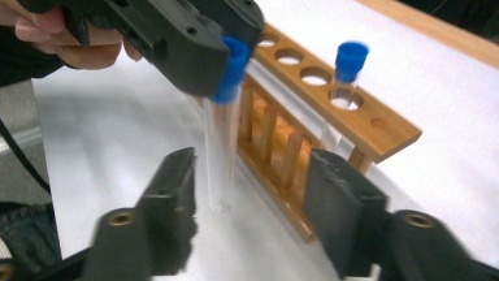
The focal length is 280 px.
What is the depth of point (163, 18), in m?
0.08
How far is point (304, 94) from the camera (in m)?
0.20
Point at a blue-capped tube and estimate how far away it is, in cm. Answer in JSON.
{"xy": [220, 106], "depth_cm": 10.4}
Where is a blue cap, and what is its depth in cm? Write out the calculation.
Position in the image: (352, 53)
Opposite edges: (336, 56), (362, 66)
Size in pixels = √((362 - 336)² + (66 - 56)²) = 28 px
Real size ≈ 1.5 cm
Depth = focal length · real size / size in pixels = 280 · 1.5 / 28 = 15.0 cm
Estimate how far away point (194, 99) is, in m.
0.32
